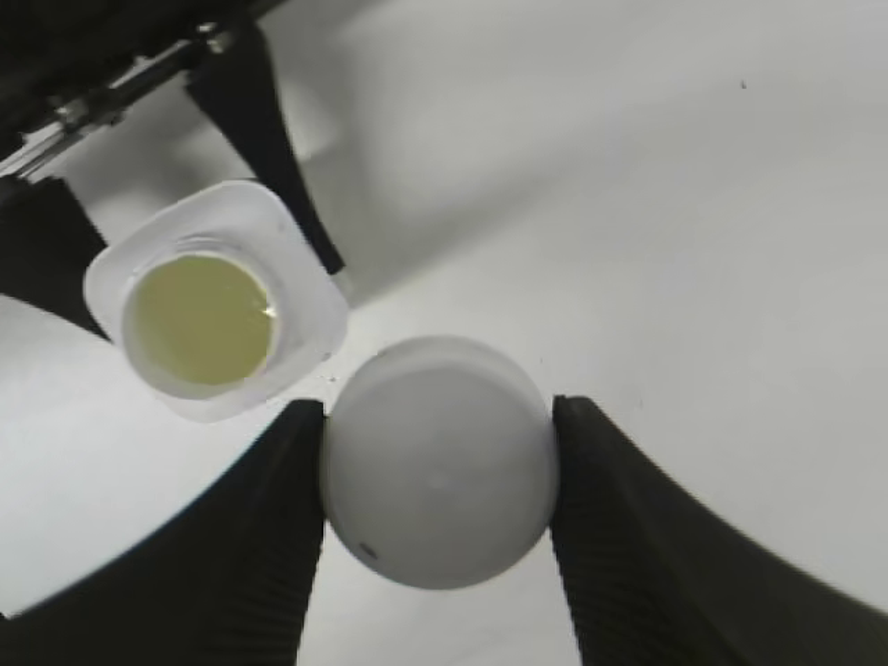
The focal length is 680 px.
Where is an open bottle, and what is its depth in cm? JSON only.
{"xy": [214, 318], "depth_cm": 16.0}
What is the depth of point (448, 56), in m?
0.268
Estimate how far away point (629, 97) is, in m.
0.273
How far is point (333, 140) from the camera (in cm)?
27.1
